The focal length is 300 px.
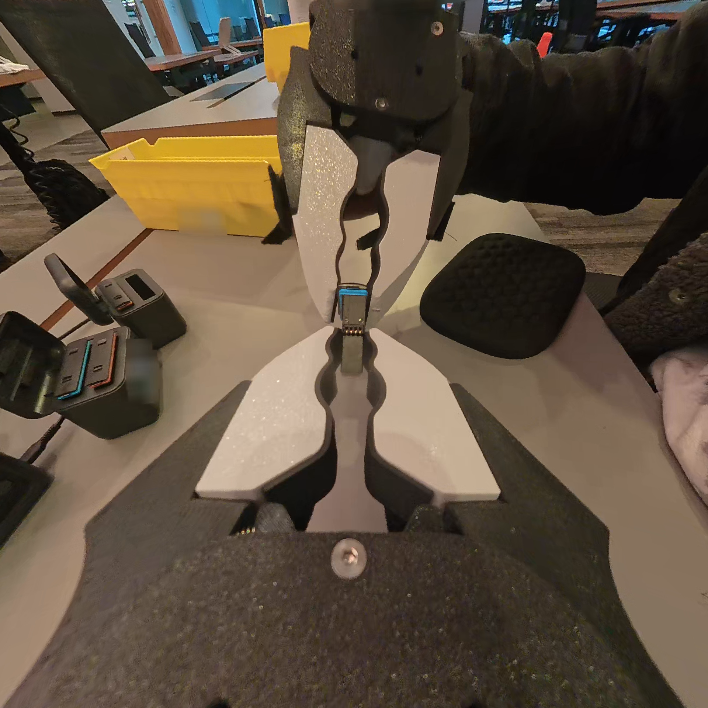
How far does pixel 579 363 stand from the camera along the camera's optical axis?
25.0cm

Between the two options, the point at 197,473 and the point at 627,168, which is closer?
the point at 197,473

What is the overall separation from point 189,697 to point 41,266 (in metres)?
0.61

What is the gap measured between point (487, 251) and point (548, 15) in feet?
16.23

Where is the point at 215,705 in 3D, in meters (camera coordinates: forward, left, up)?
(0.036, 0.017, -0.042)

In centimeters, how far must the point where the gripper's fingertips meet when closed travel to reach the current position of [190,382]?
19.6

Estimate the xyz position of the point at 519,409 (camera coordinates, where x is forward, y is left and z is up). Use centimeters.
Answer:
(22.7, -12.6, -4.2)

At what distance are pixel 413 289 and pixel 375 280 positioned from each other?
7.39 inches

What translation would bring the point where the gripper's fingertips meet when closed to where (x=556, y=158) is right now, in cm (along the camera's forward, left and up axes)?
(11.1, -17.5, 15.8)

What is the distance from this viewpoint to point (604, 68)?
0.755 feet

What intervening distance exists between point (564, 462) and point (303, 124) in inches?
9.89

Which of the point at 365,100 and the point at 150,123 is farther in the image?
the point at 150,123

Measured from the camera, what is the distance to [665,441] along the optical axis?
0.665ft

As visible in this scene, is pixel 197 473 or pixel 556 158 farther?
pixel 556 158

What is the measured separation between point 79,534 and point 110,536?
0.684 ft

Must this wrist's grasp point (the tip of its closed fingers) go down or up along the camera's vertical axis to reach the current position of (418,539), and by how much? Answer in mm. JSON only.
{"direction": "down", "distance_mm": 42}

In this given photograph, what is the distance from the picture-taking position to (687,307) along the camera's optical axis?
0.665 feet

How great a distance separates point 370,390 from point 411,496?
4.5cm

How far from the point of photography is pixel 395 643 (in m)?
0.04

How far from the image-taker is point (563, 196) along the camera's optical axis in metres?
0.29

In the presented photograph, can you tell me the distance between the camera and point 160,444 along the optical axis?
0.23 metres

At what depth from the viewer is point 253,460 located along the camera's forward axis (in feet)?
0.23

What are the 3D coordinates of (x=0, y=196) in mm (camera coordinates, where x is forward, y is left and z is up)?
(2826, 3363, 1496)

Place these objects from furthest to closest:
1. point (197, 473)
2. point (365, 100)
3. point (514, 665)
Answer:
point (365, 100)
point (197, 473)
point (514, 665)

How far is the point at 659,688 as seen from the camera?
0.133ft

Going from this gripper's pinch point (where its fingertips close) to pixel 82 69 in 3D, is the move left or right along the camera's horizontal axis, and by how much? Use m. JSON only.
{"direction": "left", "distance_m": 0.803}

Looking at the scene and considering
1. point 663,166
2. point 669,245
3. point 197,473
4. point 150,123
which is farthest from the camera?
point 150,123
